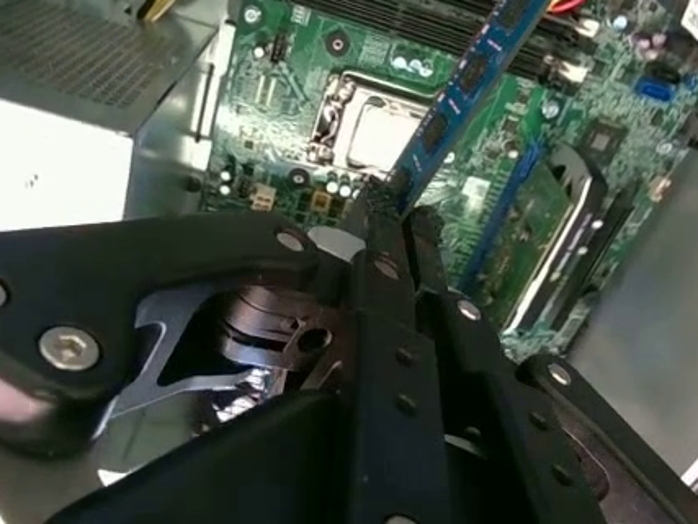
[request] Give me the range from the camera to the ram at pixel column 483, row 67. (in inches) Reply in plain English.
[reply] Looks like 6.1 inches.
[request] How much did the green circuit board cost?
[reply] I can't tell its price from the photo.
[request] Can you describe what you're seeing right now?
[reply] My black gripper is holding a narrow blue circuit stick above a green circuit board inside a metal case.
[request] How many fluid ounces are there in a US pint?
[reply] 16 US fluid ounces.
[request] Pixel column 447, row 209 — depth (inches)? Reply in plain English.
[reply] 14.3 inches or so.
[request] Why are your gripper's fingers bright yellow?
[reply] They aren't yellow; they're black.
